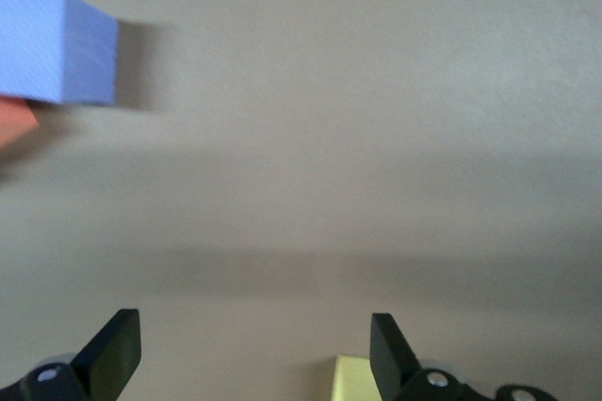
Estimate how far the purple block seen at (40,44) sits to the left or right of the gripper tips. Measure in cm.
Left by 12.3 cm
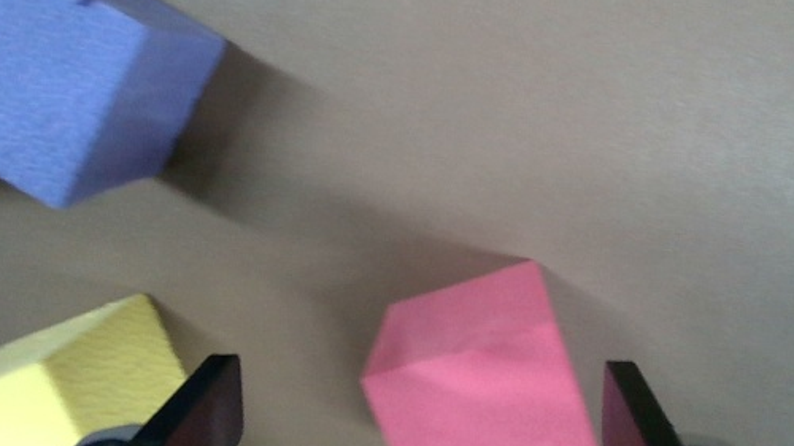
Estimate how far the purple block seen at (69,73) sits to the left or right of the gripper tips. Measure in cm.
Left by 9.8 cm
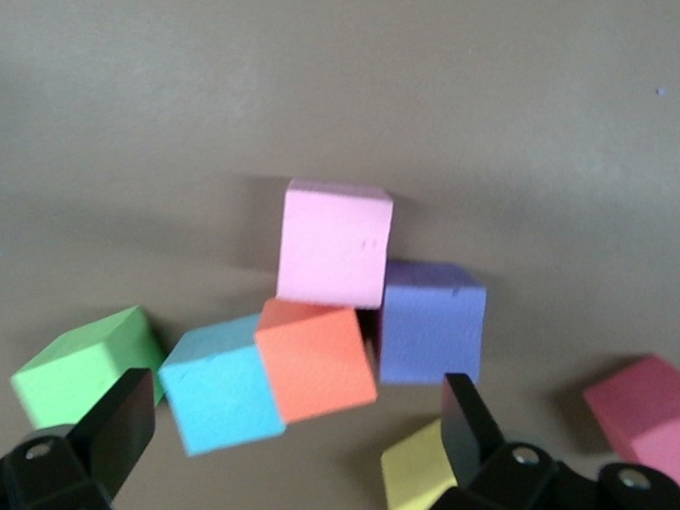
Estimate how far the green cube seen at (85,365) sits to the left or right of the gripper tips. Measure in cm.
Left by 13.4 cm
